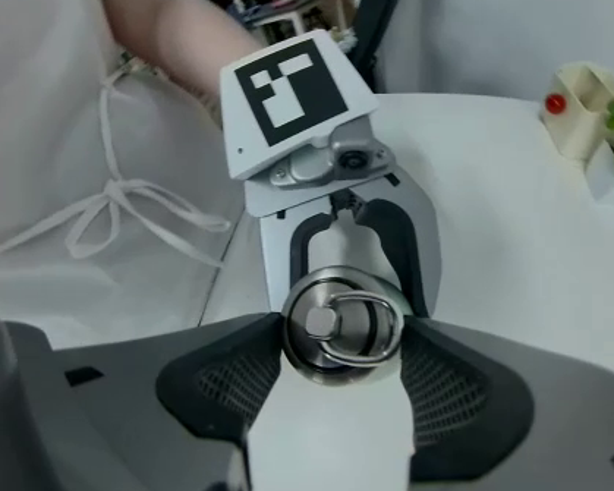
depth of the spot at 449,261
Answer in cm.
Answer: About 21.1 cm.
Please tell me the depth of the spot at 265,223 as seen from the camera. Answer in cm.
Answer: About 14.8 cm.
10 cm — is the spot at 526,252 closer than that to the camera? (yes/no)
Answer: No.
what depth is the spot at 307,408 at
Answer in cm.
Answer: About 22.0 cm.
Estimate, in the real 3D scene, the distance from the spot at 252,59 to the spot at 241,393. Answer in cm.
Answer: About 16.1 cm.
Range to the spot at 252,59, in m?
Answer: About 0.102 m.
